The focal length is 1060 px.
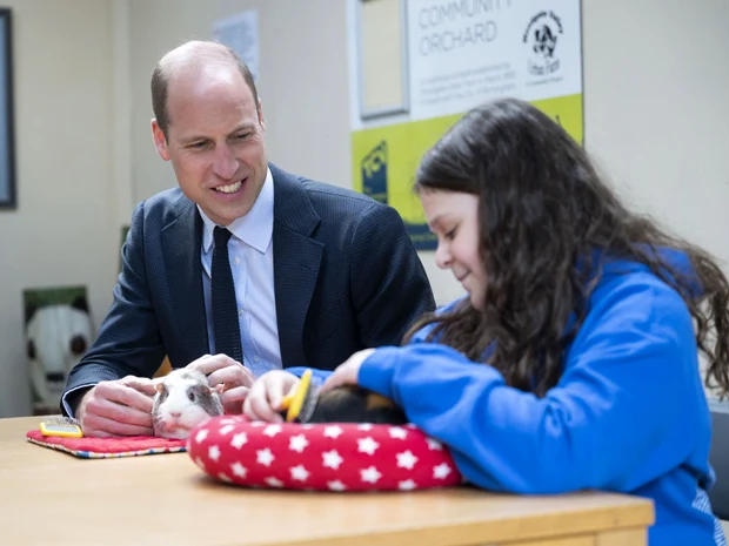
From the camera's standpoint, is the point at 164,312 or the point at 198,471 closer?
the point at 198,471

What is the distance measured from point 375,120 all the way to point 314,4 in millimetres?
673

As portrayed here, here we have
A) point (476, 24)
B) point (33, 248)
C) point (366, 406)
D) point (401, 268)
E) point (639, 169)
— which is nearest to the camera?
point (366, 406)

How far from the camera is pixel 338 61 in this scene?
3.96 m

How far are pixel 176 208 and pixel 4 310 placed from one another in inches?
142

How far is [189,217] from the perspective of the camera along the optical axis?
2.30 m

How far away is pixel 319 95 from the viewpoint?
13.4 feet

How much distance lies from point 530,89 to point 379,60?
2.75 ft

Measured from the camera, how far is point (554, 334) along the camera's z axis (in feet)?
4.25

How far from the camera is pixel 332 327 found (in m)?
2.22

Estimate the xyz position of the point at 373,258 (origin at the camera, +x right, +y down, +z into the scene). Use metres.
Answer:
(0.02, -0.03, 2.22)

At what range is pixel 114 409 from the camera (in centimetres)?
175

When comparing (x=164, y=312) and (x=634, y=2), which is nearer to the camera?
(x=164, y=312)

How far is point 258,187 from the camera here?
224 centimetres

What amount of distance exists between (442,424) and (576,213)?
0.37m

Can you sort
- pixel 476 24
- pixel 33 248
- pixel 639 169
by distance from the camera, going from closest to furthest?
1. pixel 639 169
2. pixel 476 24
3. pixel 33 248

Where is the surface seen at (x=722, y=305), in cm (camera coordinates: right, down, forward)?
(47, 4, 140)

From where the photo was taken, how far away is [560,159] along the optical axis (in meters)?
1.39

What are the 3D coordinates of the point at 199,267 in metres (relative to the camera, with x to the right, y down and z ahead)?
(-0.35, -0.01, 2.23)

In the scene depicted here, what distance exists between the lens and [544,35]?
2.95 meters

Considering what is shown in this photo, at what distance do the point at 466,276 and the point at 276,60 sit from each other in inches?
124

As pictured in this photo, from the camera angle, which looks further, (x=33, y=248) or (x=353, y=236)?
(x=33, y=248)

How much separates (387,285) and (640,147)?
86cm
